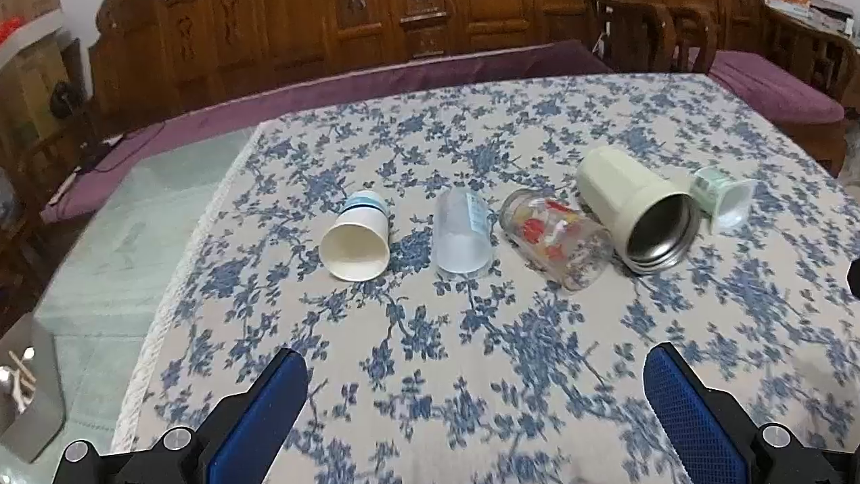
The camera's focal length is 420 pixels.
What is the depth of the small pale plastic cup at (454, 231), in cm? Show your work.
Actual size ≈ 6.3 cm
Endpoints: (432, 231), (490, 231)
Size in pixels = 490 − 432 = 58 px
Depth = focal length × actual size / size in pixels = 420 × 6.3 / 58 = 45.6 cm
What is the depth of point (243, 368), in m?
0.332
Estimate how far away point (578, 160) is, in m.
0.550
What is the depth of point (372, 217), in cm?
40.1
